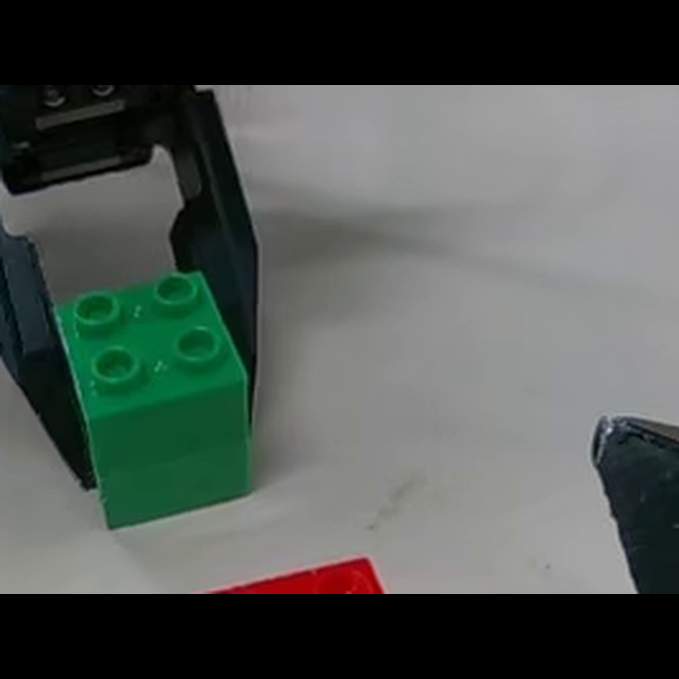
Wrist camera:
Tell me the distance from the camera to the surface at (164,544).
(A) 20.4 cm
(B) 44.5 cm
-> (A) 20.4 cm
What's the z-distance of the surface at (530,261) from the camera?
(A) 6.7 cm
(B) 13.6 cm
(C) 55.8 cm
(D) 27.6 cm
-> (D) 27.6 cm
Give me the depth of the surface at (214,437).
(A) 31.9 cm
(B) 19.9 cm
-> (B) 19.9 cm
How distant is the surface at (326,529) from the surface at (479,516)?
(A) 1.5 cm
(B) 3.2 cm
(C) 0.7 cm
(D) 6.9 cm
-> (B) 3.2 cm
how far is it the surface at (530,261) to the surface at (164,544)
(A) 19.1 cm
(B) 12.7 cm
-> (B) 12.7 cm
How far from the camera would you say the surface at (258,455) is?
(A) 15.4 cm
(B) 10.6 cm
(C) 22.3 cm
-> (C) 22.3 cm
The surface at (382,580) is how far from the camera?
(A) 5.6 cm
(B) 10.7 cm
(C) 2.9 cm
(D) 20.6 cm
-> (D) 20.6 cm
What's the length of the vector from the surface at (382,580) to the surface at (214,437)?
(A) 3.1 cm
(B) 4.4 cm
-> (B) 4.4 cm
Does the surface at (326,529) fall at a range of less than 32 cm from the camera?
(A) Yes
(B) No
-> (A) Yes
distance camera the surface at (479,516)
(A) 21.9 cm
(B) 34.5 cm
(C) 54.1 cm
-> (A) 21.9 cm
